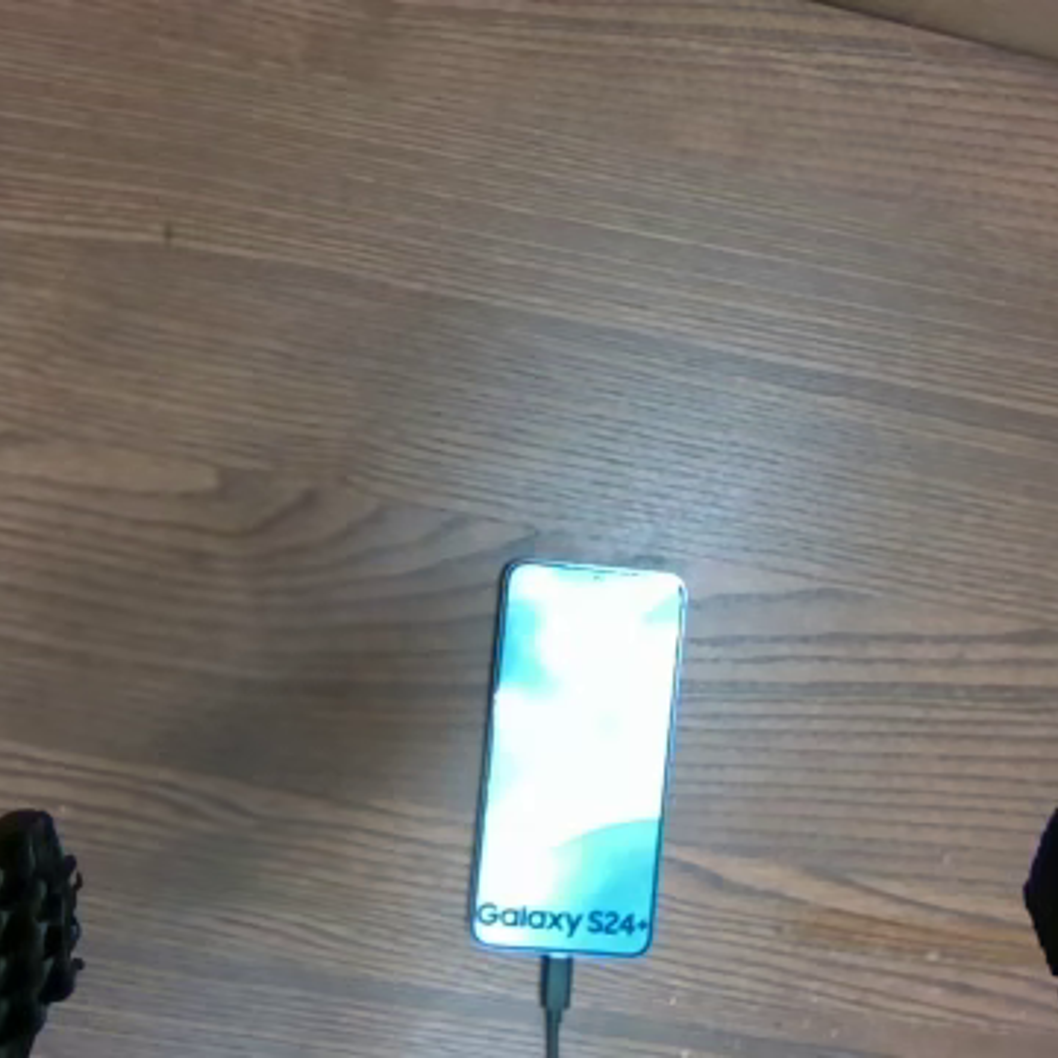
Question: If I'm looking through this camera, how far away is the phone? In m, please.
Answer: 0.392

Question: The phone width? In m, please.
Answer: 0.076

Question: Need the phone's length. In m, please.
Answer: 0.158

